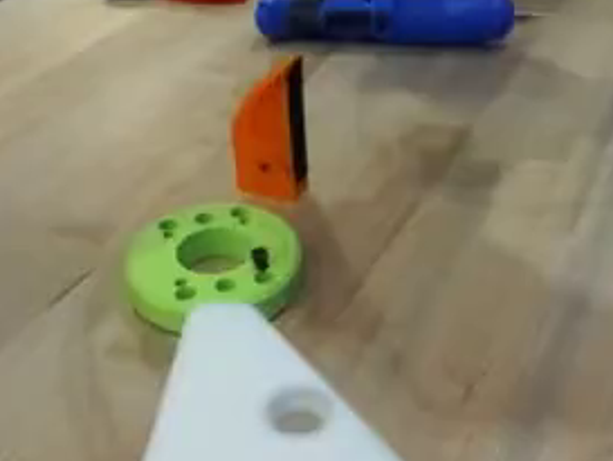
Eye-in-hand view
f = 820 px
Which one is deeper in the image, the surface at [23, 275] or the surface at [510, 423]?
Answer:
The surface at [23, 275]
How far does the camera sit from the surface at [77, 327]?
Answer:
42 cm
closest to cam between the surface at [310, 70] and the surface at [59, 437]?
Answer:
The surface at [59, 437]
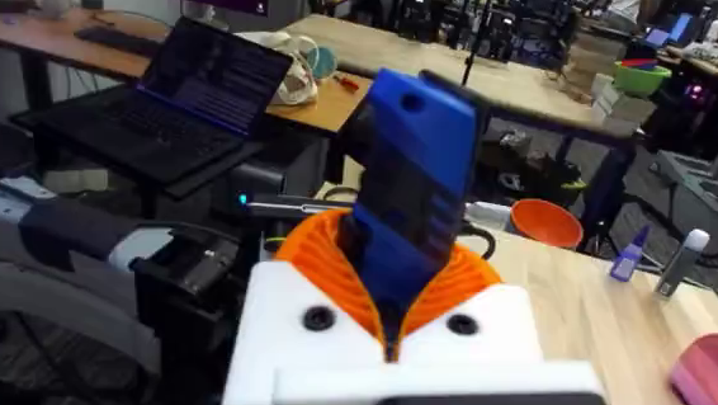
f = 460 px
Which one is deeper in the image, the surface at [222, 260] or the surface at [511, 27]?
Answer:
The surface at [511, 27]
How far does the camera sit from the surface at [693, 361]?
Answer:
63 cm
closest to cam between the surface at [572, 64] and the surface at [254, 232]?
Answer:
The surface at [254, 232]
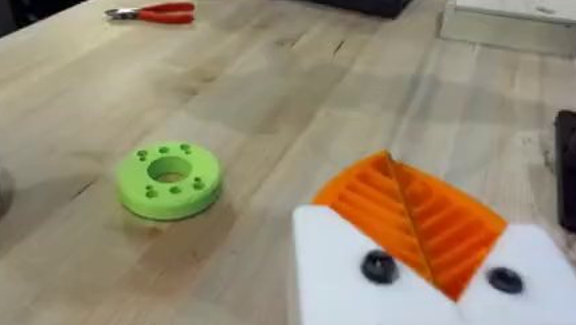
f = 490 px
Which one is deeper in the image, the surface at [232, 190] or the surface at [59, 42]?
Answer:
The surface at [59, 42]
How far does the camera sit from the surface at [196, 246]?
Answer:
38 cm
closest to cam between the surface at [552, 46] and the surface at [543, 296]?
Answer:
The surface at [543, 296]
